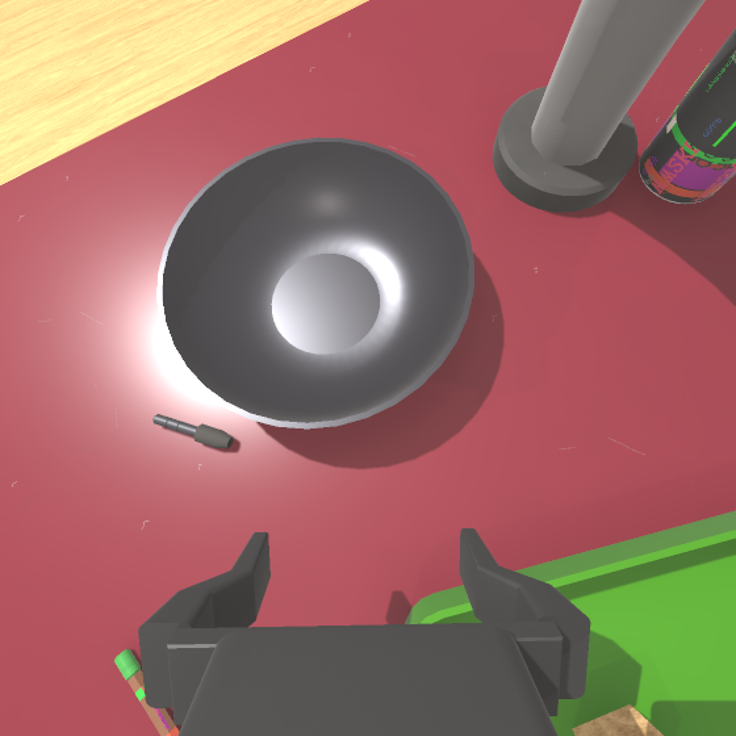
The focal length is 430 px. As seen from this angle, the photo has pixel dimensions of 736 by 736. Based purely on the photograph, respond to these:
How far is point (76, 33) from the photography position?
1358 millimetres

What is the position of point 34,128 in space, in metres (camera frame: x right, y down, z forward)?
(-0.989, -0.712, 1.265)

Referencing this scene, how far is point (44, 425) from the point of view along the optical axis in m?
0.271

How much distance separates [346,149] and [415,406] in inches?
6.36

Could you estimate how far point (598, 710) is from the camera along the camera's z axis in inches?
8.30

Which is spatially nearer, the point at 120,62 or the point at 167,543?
the point at 167,543

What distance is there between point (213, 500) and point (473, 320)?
19.3 centimetres

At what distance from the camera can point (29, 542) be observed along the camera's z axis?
0.252 metres

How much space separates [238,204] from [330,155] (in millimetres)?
65

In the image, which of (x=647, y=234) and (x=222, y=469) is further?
(x=647, y=234)

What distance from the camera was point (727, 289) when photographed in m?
0.267

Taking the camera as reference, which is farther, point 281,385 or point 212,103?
point 212,103

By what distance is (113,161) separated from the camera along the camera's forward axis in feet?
1.058

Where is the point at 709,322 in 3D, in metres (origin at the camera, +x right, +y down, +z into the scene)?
(0.209, -0.028, 0.262)

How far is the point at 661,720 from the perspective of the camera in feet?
0.683

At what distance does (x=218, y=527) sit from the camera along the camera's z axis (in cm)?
24.8

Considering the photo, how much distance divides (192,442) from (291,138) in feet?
0.752
